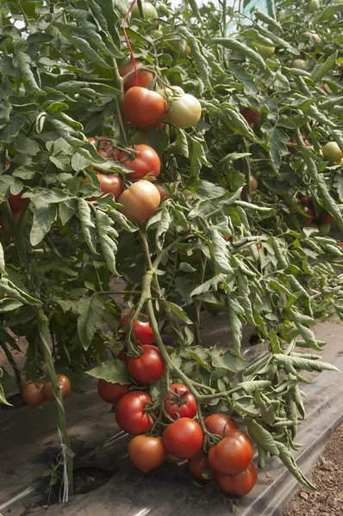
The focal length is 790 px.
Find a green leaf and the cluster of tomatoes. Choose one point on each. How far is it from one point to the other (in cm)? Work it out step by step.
Green leaf: at (89, 318), depth ≈ 129.6 cm
Cluster of tomatoes: at (176, 424), depth ≈ 123.8 cm
Offset in the image plane ≈ 21.5 cm
Depth offset = 129.6 - 123.8 = 5.8 cm
Total distance = sqrt(offset in the image plane^2 + depth offset^2) = sqrt(21.5^2 + 5.8^2) = 22.3 cm
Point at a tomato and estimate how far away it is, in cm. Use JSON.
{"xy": [232, 453], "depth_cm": 121.3}
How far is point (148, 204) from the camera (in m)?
1.25
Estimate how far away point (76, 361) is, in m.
1.58
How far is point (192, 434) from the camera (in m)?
1.23
